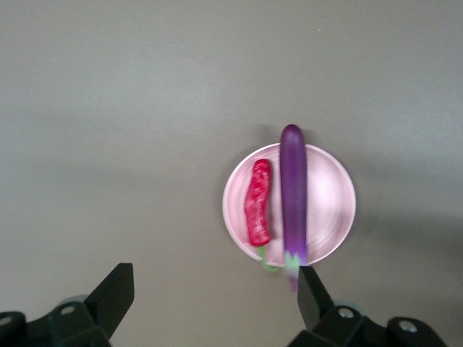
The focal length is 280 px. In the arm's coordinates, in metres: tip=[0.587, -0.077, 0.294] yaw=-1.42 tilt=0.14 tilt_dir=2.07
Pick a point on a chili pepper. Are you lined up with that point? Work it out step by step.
Chili pepper: pixel (259, 186)
Where the gripper would land: (249, 194)
Error right in the picture ≈ 0.015 m
Error up in the picture ≈ 0.013 m
Picture right, in the arm's axes = (cos(yaw), sin(yaw)) = (cos(-1.42), sin(-1.42)) = (0.150, -0.989)
Picture up, in the arm's axes = (-sin(yaw), cos(yaw)) = (0.989, 0.150)
Move = error right · picture right + error up · picture up = 0.015 · (0.150, -0.989) + 0.013 · (0.989, 0.150) = (0.015, -0.013) m
Target = tip + move = (0.587, -0.077) + (0.015, -0.013) = (0.602, -0.090) m
Distance to move = √(0.015² + (-0.013)²) = 0.01985 m
Lined up (within 0.02 m)? 0.01985 < 0.02, so yes
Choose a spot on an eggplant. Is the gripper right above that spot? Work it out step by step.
Eggplant: pixel (293, 157)
Where the gripper would land: (249, 194)
Error right in the picture ≈ 0.061 m
Error up in the picture ≈ 0.057 m
Picture right, in the arm's axes = (cos(yaw), sin(yaw)) = (cos(-1.42), sin(-1.42)) = (0.150, -0.989)
Picture up, in the arm's axes = (-sin(yaw), cos(yaw)) = (0.989, 0.150)
Move = error right · picture right + error up · picture up = 0.061 · (0.150, -0.989) + 0.057 · (0.989, 0.150) = (0.066, -0.052) m
Target = tip + move = (0.587, -0.077) + (0.066, -0.052) = (0.653, -0.129) m
Distance to move = √(0.066² + (-0.052)²) = 0.084 m
Lined up (within 0.02 m)? 0.084 ≥ 0.02, so no
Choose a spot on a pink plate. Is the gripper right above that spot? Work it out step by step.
Pink plate: pixel (331, 193)
Where the gripper would land: (249, 194)
Error right in the picture ≈ 0.125 m
Error up in the picture ≈ -0.003 m
Picture right, in the arm's axes = (cos(yaw), sin(yaw)) = (cos(-1.42), sin(-1.42)) = (0.150, -0.989)
Picture up, in the arm's axes = (-sin(yaw), cos(yaw)) = (0.989, 0.150)
Move = error right · picture right + error up · picture up = 0.125 · (0.150, -0.989) + (-0.003) · (0.989, 0.150) = (0.016, -0.124) m
Target = tip + move = (0.587, -0.077) + (0.016, -0.124) = (0.603, -0.201) m
Distance to move = √(0.016² + (-0.124)²) = 0.125 m
Lined up (within 0.02 m)? 0.125 ≥ 0.02, so no
